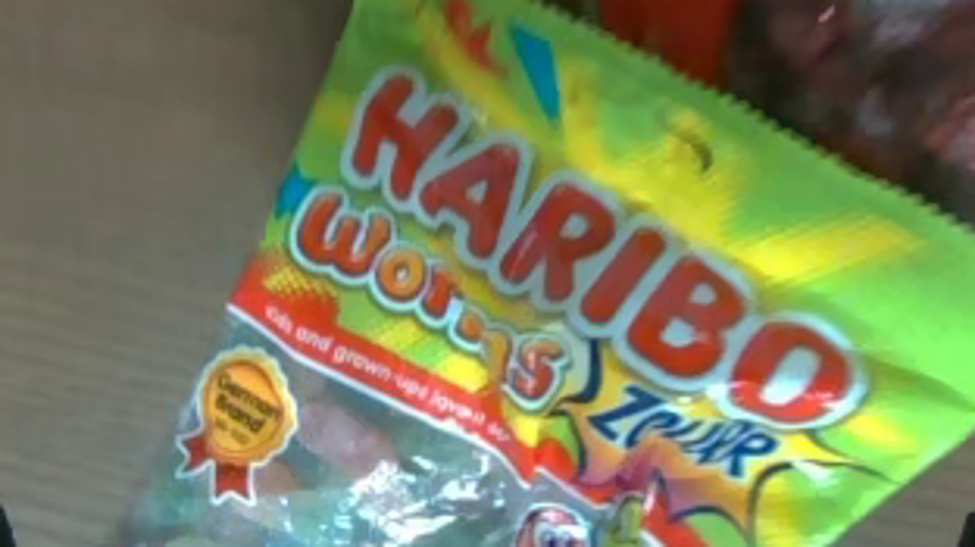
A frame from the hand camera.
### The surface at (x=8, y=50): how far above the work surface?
0.000 m

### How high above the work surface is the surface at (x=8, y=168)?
0.000 m

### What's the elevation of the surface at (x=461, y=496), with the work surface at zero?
0.023 m

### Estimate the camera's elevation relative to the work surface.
0.223 m

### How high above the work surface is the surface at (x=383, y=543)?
0.018 m

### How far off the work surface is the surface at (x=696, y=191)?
0.039 m

